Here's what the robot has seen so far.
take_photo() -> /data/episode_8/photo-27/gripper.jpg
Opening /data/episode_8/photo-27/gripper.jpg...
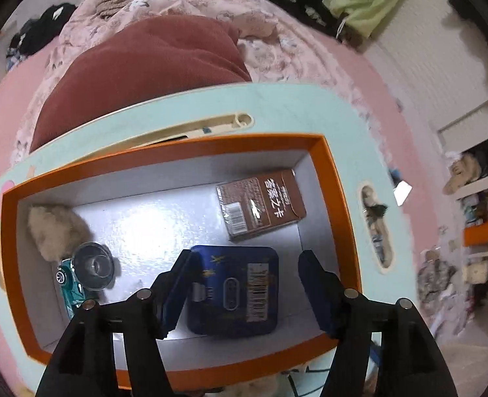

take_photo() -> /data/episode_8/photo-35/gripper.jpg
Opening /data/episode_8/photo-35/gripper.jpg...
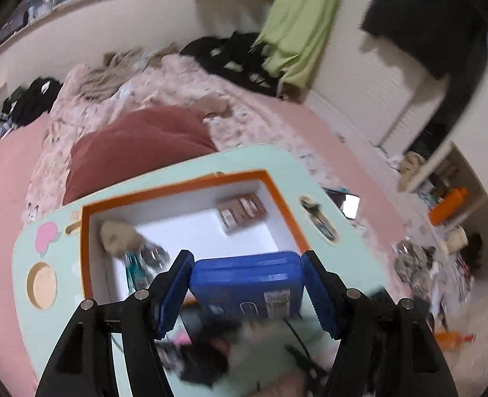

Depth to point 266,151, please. I'd estimate 39.0 centimeters.
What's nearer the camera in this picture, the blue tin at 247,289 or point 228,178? I'd say the blue tin at 247,289.
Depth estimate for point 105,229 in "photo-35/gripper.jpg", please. Point 105,229 in "photo-35/gripper.jpg" sits about 20.8 centimeters away.
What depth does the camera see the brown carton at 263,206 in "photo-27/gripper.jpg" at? Close to 15.3 centimeters.
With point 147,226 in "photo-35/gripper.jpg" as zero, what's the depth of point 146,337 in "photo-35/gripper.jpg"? Just about -20.3 centimeters.
